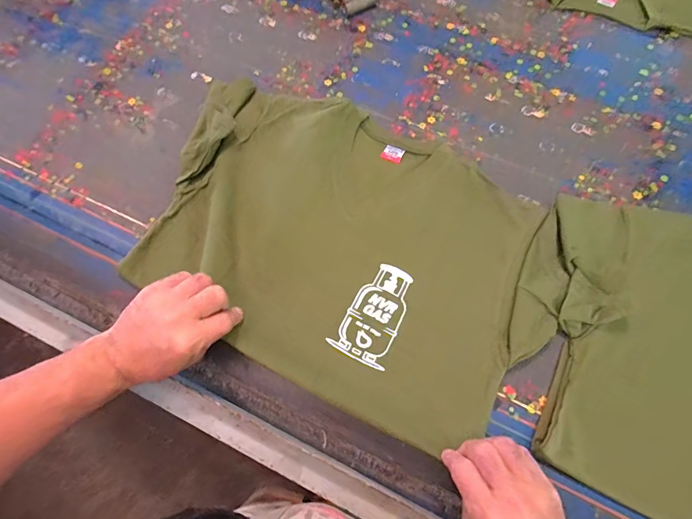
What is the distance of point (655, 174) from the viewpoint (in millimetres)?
583

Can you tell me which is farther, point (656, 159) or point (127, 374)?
point (656, 159)

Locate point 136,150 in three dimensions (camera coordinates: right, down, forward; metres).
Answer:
(-0.308, -0.160, 0.611)

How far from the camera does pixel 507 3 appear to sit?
0.707 meters

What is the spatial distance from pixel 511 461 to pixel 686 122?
56.7 centimetres

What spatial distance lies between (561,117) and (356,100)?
308 mm

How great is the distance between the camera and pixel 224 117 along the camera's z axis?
23.12 inches

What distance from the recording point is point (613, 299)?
0.501 m

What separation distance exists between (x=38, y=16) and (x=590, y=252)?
3.098 feet

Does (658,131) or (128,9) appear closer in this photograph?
(658,131)

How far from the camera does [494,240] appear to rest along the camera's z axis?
0.538 m

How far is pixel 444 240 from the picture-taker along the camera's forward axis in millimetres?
551

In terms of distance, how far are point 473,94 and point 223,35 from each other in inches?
16.55

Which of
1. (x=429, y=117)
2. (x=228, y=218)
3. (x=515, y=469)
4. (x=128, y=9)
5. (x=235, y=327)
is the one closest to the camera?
(x=515, y=469)

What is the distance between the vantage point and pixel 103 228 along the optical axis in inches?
22.81

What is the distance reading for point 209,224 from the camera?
21.82 inches

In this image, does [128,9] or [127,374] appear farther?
[128,9]

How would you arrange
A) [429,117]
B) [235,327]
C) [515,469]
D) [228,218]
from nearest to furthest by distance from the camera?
[515,469], [235,327], [228,218], [429,117]

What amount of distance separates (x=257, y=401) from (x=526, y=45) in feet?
2.232

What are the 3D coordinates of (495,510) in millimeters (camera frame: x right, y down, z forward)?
(129, 217, 358)

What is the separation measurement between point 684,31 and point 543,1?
0.715 ft

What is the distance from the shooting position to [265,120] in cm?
61.8

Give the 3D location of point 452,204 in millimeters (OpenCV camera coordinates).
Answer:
(145, -75, 564)
